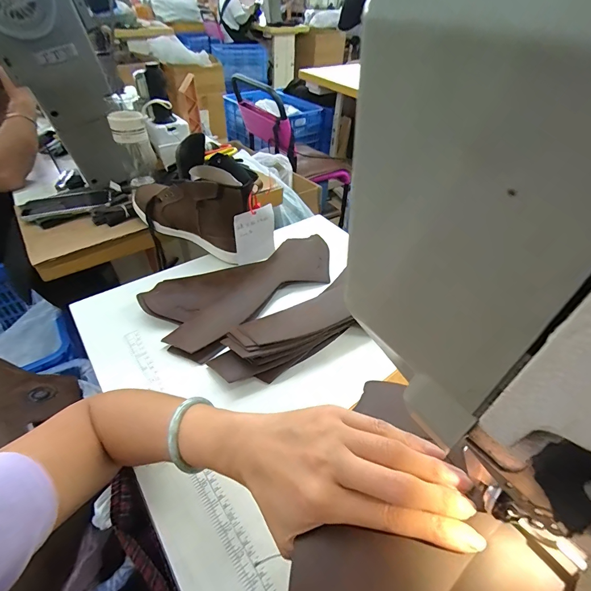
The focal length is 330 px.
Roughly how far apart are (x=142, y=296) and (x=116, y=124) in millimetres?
350

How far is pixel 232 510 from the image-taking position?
0.34 m

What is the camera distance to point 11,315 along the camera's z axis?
928 mm

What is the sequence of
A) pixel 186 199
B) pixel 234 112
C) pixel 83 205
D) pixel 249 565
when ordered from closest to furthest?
pixel 249 565
pixel 186 199
pixel 83 205
pixel 234 112

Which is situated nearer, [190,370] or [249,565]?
[249,565]

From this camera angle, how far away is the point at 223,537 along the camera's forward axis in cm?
32.9

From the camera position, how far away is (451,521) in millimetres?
179

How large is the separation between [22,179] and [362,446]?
39.04 inches

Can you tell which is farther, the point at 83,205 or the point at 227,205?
the point at 83,205

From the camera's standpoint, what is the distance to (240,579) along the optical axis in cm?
30.7

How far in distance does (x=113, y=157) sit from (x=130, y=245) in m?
0.19

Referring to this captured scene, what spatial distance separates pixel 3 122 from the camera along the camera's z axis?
76.1cm

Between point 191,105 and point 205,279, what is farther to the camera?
point 191,105

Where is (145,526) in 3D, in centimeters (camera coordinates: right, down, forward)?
(-19.4, 29.8, 42.8)

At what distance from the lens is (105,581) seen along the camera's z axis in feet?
1.39

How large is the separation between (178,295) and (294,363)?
21.8cm

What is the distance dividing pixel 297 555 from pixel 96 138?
71.9 cm

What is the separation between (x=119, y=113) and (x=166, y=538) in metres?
0.70

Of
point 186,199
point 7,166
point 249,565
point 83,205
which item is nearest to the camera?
point 249,565

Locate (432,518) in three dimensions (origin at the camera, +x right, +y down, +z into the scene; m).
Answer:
(0.073, 0.119, 0.177)

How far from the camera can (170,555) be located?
32.2 cm

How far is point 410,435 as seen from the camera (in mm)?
209

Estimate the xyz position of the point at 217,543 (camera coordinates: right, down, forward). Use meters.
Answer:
(-0.076, 0.243, 0.326)
